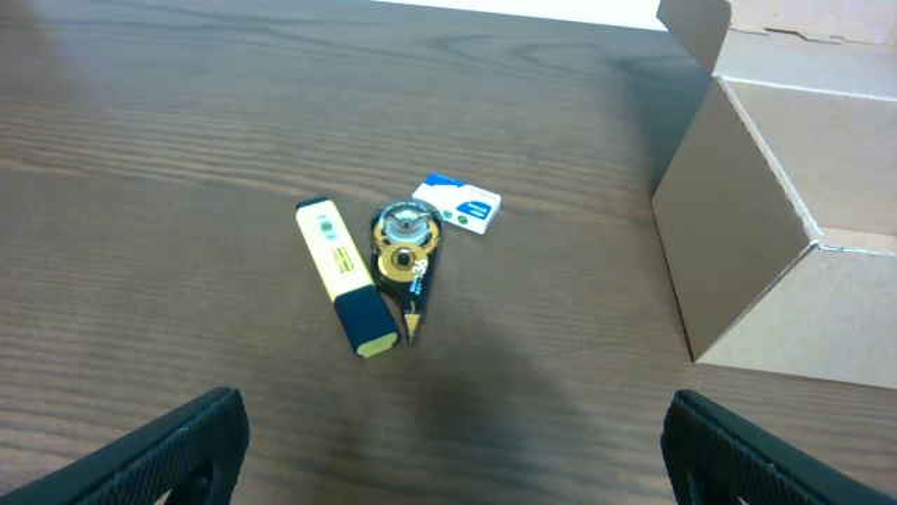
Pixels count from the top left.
Is the yellow highlighter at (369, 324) less than 10 inches away from the gripper tips or not?
Options: No | Yes
Yes
Lining up with the cardboard box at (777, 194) — what's the left/right and up/down move for the gripper?
Options: right by 5.7 inches, then up by 0.3 inches | left by 5.7 inches, then up by 0.3 inches
right by 5.7 inches, then up by 0.3 inches
Along the approach direction, how far must the gripper still advance to reach the cardboard box?
Options: 4.7 inches | 2.4 inches | 18.5 inches | 9.4 inches
4.7 inches
